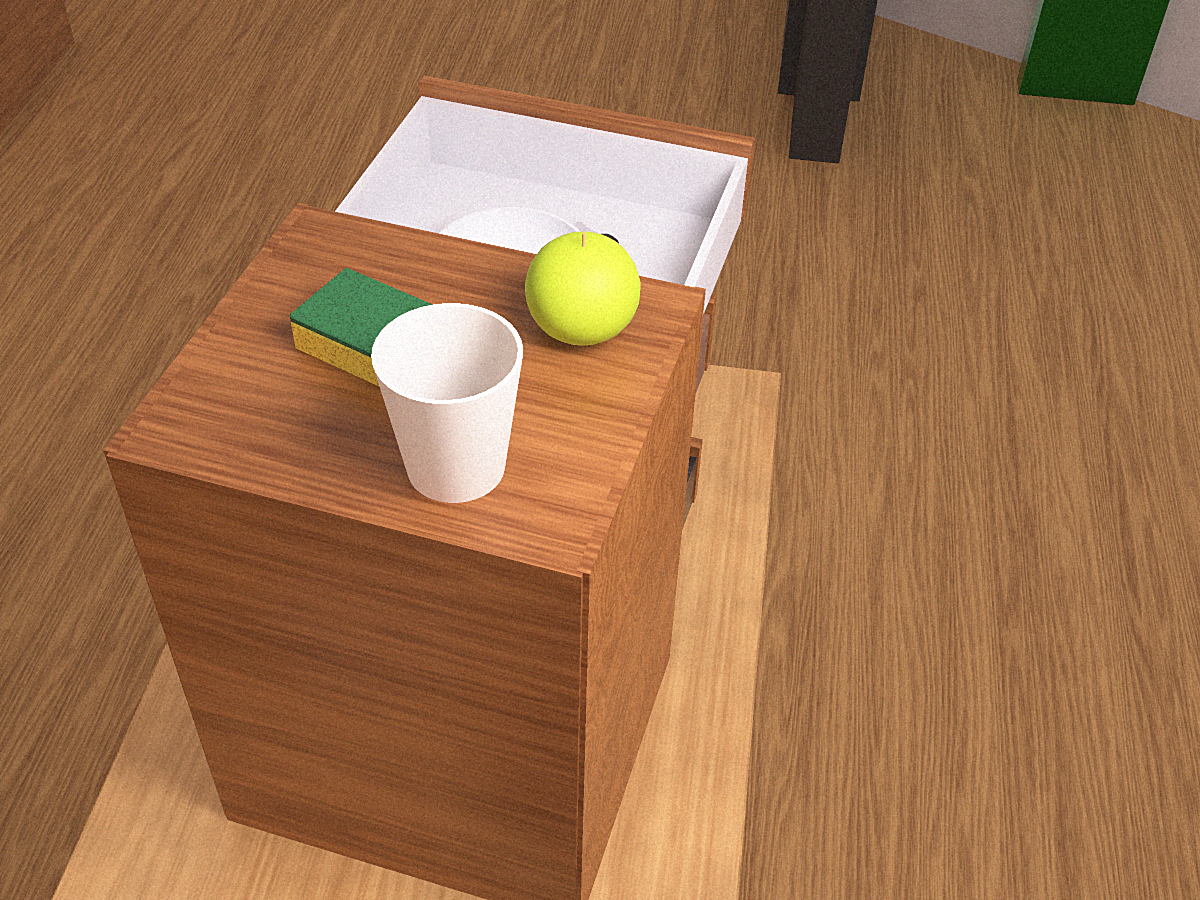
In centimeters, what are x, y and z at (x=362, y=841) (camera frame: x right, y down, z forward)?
(-19.9, 32.8, 116.7)

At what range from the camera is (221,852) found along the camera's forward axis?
119.7 centimetres

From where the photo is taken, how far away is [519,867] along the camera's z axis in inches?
43.85

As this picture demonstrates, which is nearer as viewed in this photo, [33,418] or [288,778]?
[288,778]

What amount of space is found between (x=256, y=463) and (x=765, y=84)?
2862mm

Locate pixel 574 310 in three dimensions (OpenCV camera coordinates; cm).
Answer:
(-1.7, -9.3, 92.7)

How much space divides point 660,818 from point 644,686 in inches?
4.81

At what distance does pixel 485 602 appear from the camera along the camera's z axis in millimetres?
877

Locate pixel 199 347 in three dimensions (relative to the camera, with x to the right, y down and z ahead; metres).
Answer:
(-0.278, -0.071, 0.965)

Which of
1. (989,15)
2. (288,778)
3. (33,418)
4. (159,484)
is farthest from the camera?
(989,15)

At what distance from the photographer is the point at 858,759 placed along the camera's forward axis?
2.149 meters

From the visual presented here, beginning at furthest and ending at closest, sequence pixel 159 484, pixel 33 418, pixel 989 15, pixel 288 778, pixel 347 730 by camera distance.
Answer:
pixel 989 15
pixel 33 418
pixel 288 778
pixel 347 730
pixel 159 484

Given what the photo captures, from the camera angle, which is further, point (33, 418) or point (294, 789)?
point (33, 418)

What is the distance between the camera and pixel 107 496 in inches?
98.19

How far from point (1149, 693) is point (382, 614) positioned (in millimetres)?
1703

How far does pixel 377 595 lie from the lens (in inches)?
35.73

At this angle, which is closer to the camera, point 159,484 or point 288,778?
point 159,484

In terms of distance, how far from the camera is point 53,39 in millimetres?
3473

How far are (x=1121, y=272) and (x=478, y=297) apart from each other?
2.361 metres

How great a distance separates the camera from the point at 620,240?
3.948 ft

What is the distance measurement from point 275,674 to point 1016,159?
2735mm

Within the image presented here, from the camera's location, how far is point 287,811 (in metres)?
1.171

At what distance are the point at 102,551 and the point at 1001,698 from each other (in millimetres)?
1530
